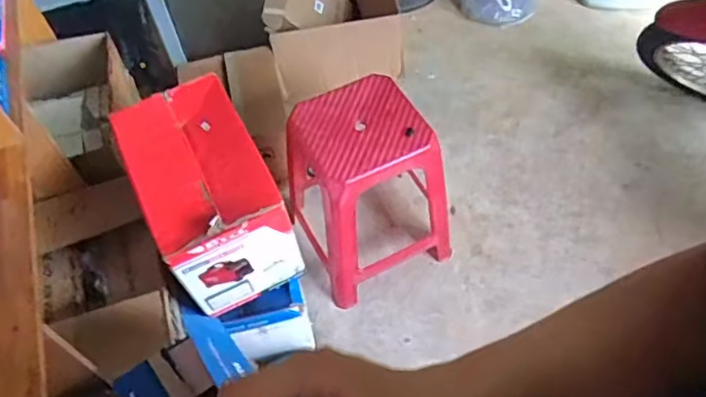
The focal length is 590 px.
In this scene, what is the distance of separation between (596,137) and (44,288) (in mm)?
1489

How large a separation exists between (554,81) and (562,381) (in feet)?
5.722

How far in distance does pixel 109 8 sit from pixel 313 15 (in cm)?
60.9

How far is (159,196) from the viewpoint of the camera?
1.051 m

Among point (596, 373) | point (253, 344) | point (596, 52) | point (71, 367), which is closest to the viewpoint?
point (596, 373)

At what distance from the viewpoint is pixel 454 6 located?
201.4 cm

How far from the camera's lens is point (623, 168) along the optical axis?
1688mm

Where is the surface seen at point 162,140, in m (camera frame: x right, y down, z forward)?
(-0.361, -0.109, 1.118)

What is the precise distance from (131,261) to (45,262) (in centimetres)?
16.8

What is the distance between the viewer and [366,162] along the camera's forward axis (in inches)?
48.35

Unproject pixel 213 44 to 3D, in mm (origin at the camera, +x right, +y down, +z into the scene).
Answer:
(-462, -512, 1962)

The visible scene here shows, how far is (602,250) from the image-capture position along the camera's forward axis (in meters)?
1.525

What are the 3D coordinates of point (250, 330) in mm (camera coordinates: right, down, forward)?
(-218, 281, 1252)

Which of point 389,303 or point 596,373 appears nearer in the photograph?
point 596,373

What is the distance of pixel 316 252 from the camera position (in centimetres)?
151.1

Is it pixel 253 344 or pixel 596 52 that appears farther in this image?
pixel 596 52

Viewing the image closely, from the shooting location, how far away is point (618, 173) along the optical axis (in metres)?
1.679

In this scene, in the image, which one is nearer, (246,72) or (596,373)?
(596,373)

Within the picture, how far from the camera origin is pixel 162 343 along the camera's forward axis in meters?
1.110

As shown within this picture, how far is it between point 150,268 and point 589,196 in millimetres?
1168

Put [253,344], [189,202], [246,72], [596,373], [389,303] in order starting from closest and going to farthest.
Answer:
[596,373], [189,202], [253,344], [389,303], [246,72]

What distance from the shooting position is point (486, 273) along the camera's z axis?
151.6 cm

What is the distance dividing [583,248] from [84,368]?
1192 mm
